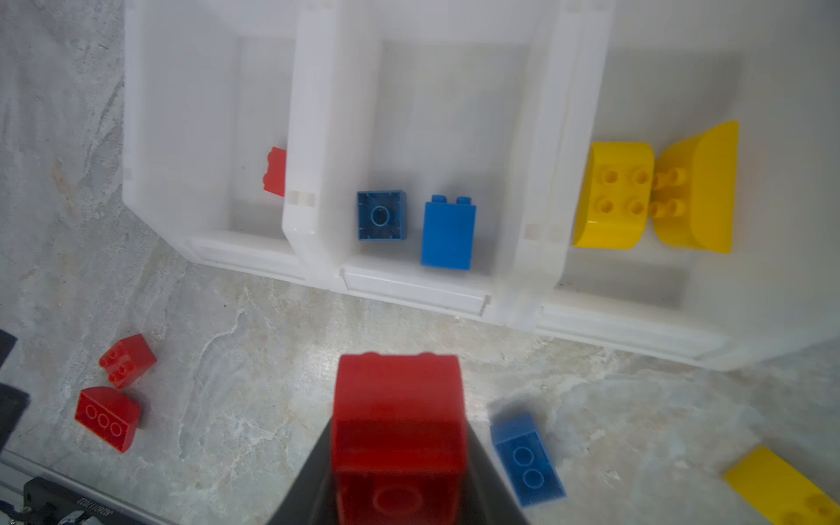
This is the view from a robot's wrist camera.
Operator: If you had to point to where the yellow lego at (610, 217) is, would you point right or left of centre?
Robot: right
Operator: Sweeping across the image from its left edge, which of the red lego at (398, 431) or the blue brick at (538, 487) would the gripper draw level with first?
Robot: the red lego
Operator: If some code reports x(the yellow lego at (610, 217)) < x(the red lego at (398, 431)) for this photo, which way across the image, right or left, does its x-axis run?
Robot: left
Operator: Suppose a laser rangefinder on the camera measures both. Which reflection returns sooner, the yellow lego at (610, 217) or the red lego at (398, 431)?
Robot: the red lego
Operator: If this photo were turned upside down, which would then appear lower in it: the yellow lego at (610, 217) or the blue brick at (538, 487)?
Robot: the yellow lego
